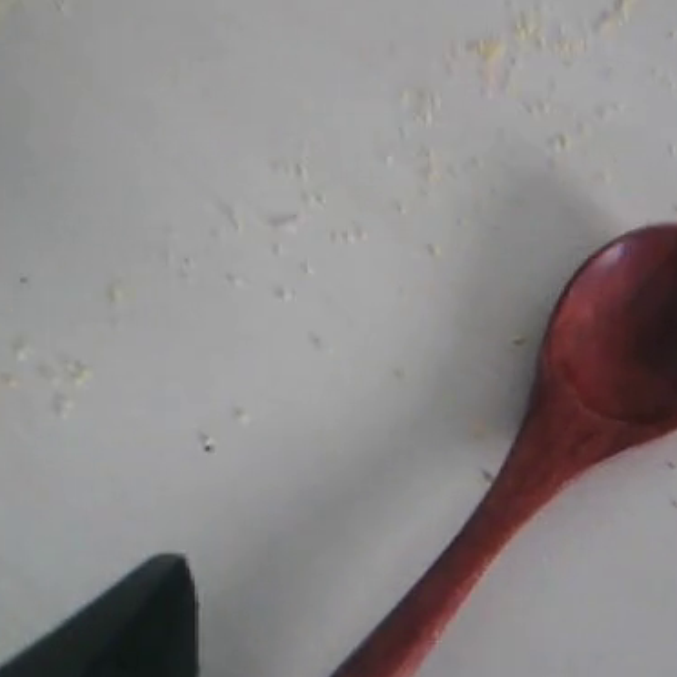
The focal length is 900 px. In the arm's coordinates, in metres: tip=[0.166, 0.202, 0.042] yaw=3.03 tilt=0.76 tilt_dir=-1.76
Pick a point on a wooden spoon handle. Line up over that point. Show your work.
Wooden spoon handle: at (406, 639)
Going straight down, the gripper lands at: (435, 658)
Error right in the picture ≈ -0.005 m
Error up in the picture ≈ 0.003 m
Picture right, in the arm's axes = (cos(yaw), sin(yaw)) = (cos(3.03), sin(3.03)) = (-0.994, 0.111)
Picture up, in the arm's axes = (-sin(yaw), cos(yaw)) = (-0.111, -0.994)
Move = error right * picture right + error up * picture up = -0.005 * (-0.994, 0.111) + 0.003 * (-0.111, -0.994) = (0.005, -0.004) m
Target = tip + move = (0.166, 0.202) + (0.005, -0.004) = (0.171, 0.198) m
Length of the move = sqrt(0.005^2 + (-0.004)^2) = 0.006 m
Lined up to begin with (within 0.02 m)? 0.006 < 0.02, so yes
